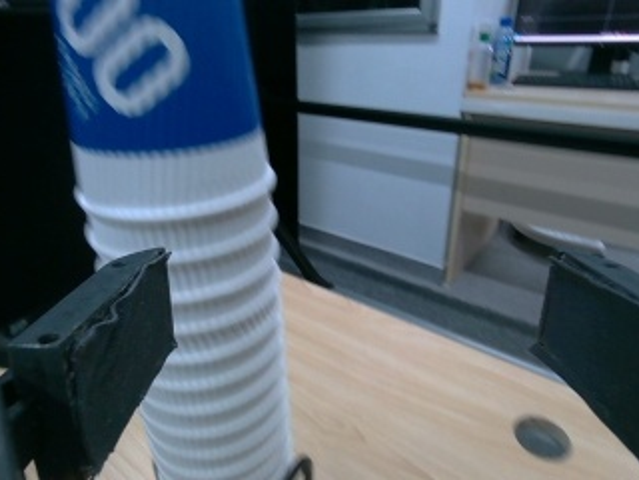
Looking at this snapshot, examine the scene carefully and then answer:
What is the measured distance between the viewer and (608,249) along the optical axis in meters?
1.901

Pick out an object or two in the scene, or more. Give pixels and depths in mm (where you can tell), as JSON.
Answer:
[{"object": "blue band", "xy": [158, 77]}, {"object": "small dark disc", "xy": [540, 439], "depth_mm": 410}]

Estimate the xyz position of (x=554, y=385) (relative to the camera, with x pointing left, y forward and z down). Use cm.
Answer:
(-25.4, 46.9, 15.7)

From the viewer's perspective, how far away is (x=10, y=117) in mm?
1099

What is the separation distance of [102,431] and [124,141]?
4.05 inches

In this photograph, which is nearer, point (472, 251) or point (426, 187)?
point (426, 187)

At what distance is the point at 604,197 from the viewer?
4.261ft

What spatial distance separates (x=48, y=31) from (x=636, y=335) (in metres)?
1.386

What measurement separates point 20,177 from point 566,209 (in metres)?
1.605

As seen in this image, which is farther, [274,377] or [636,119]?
[636,119]

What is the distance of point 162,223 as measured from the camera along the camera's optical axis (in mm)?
151

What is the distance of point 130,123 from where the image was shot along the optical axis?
0.141 metres

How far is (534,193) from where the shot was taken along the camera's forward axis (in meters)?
1.412

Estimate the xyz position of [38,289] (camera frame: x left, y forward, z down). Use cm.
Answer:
(85.7, 131.0, 15.0)

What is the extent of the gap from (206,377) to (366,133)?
1.554 metres

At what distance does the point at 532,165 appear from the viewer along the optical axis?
1378 millimetres

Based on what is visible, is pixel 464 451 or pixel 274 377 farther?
pixel 464 451

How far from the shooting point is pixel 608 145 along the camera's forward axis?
0.964 meters
